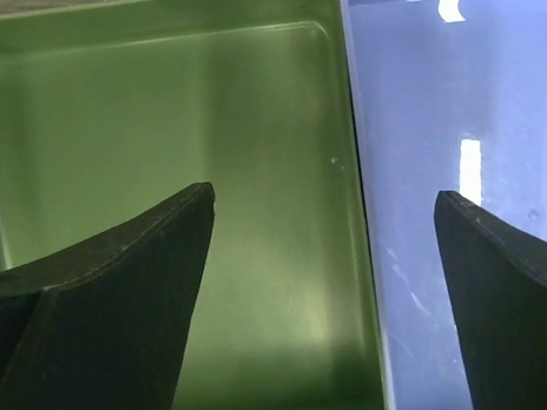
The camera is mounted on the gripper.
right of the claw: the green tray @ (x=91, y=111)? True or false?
False
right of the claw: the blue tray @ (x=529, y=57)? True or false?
True
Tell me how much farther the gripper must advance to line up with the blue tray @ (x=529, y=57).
8.7 centimeters more.
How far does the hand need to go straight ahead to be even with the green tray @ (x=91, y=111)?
Looks like 7.2 centimeters.
